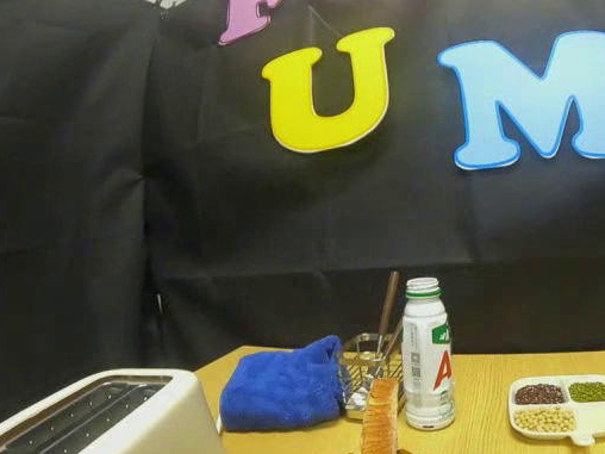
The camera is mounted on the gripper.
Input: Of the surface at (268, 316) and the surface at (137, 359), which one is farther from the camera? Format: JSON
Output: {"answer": "surface at (137, 359)"}
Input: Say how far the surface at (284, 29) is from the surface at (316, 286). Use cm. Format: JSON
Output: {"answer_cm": 73.3}
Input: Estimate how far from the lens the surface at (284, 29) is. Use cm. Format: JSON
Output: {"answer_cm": 87.7}
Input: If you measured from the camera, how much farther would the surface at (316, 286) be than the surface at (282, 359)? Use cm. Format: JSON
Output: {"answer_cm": 26.5}
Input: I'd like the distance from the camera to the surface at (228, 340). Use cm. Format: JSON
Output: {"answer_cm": 91.8}
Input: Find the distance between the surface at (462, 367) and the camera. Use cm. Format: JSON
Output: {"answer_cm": 55.1}
